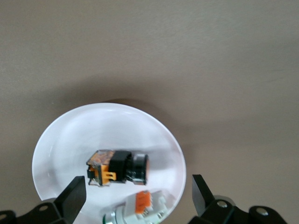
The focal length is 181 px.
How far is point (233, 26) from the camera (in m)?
0.196
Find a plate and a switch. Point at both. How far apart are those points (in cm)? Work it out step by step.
Plate: pixel (60, 144), depth: about 22.3 cm
Switch: pixel (117, 166), depth: about 19.6 cm
Difference across the image: about 7.8 cm
Depth difference = 22.3 - 19.6 = 2.7 cm
Straight-line distance = sqrt(difference across the image^2 + depth difference^2) = sqrt(7.8^2 + 2.7^2) = 8.3 cm
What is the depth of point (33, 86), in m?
0.209
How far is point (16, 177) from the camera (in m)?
0.237
